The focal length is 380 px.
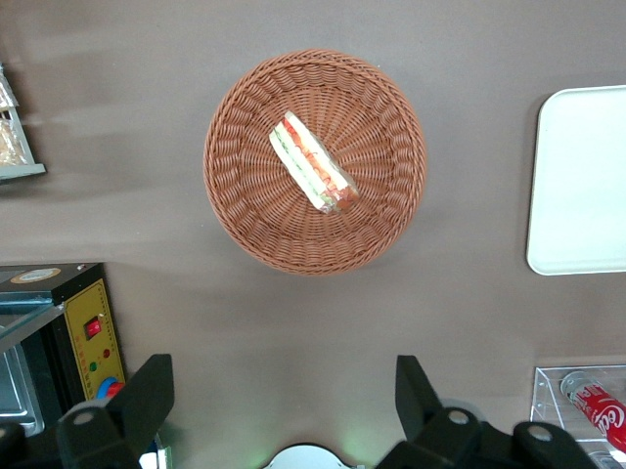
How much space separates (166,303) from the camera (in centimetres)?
62.4

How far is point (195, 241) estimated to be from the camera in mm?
593

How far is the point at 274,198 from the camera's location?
556 mm

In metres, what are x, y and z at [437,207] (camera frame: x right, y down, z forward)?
(0.181, -0.048, 0.564)

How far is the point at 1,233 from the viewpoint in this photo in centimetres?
60.2

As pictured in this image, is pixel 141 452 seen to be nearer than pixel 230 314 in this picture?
Yes

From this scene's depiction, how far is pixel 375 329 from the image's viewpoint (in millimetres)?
623

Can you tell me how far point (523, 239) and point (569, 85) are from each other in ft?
0.723

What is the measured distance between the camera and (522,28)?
1.623ft

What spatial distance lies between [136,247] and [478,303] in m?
0.552

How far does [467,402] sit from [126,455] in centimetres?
68.7

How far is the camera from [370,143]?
524 mm

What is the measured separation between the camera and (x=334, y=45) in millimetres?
509

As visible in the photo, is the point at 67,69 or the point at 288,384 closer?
the point at 67,69

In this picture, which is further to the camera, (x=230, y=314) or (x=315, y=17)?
(x=230, y=314)

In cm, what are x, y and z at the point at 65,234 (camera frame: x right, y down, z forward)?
(-39.8, -0.9, 59.8)

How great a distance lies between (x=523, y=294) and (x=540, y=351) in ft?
0.360
